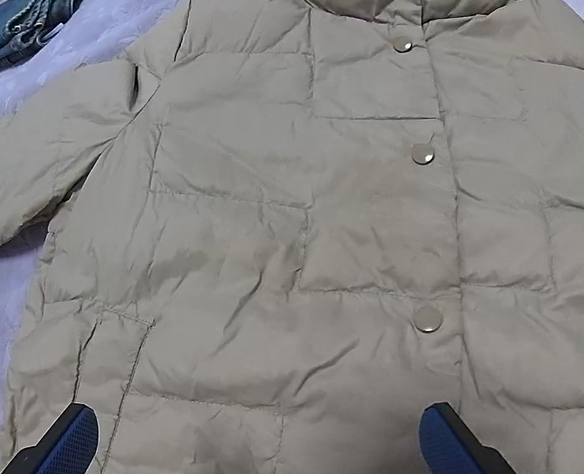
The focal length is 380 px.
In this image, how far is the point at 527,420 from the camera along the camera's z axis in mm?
147

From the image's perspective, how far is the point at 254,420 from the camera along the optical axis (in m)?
0.175

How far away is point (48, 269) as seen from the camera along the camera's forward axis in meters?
0.240

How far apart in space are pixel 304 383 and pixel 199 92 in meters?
0.207

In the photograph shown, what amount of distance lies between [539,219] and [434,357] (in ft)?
0.339

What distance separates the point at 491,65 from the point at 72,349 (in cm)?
35.1

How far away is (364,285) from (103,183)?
0.183 meters

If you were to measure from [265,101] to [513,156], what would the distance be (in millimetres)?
165

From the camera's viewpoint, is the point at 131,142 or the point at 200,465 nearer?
the point at 200,465

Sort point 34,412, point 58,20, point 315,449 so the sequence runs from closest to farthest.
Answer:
1. point 315,449
2. point 34,412
3. point 58,20

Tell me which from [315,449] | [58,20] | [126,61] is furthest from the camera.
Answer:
[58,20]

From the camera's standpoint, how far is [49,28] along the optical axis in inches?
15.95

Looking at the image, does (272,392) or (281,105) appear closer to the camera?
(272,392)

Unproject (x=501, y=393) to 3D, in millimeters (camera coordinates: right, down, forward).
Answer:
(105, 71, 156)

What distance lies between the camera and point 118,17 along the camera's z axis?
13.96 inches

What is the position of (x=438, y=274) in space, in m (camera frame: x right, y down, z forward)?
(0.077, 0.018, 0.189)

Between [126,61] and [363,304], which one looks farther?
[126,61]

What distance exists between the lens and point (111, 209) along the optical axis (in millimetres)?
231

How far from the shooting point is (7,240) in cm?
25.0

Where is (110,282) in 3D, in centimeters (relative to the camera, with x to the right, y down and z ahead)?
(-11.3, 2.6, 21.7)

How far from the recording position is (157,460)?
174 mm

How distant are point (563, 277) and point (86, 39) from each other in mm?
489

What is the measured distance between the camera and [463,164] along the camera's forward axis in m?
0.214
